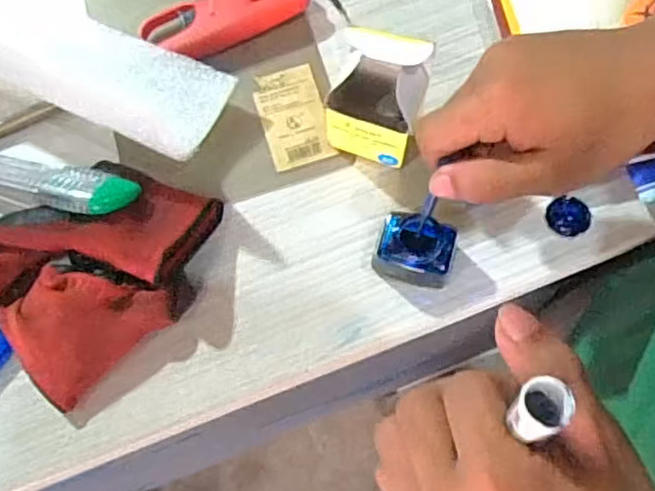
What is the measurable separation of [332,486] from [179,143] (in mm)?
936

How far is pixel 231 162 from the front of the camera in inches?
17.57

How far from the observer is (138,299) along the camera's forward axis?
0.395m

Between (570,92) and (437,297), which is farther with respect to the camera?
(437,297)

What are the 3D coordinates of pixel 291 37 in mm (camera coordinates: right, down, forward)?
(-26, -151, 470)

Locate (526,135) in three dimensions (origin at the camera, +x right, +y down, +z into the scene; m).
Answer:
(0.093, -0.051, 0.303)

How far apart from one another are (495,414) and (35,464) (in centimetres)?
29.5

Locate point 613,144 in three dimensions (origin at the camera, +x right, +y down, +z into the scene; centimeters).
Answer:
(13.3, -4.7, 30.2)

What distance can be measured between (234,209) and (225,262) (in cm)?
3.7

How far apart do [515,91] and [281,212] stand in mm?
188

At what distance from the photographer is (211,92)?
43.4 centimetres

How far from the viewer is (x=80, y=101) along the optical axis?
0.433 metres

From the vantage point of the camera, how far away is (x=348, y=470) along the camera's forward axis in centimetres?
120.5

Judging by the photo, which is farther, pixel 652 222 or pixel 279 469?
pixel 279 469

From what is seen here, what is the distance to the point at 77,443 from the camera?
39.5 centimetres

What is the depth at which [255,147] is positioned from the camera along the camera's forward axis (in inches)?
17.62

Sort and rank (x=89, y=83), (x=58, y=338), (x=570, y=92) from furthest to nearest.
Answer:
(x=89, y=83), (x=58, y=338), (x=570, y=92)

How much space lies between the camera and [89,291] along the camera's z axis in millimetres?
392

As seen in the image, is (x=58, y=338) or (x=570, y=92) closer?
(x=570, y=92)

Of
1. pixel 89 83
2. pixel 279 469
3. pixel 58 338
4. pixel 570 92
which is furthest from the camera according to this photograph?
pixel 279 469

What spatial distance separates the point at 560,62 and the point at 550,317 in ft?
0.762

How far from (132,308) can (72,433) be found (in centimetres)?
8.6

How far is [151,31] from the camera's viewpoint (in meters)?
0.467
